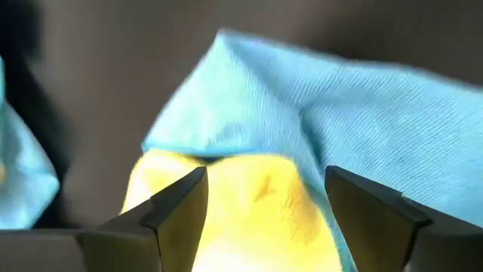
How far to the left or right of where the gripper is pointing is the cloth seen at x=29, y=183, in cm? Close to 20.2 cm left.
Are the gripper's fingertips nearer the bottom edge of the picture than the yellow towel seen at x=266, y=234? No.
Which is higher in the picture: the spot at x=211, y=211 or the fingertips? The fingertips are higher in the picture.
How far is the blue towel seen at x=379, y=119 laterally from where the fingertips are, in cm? Around 6.6 cm right.
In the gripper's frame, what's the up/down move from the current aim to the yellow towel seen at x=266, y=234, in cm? Estimate: 2.9 cm down.
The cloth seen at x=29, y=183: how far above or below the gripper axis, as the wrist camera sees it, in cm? Around 5.6 cm down, I think.
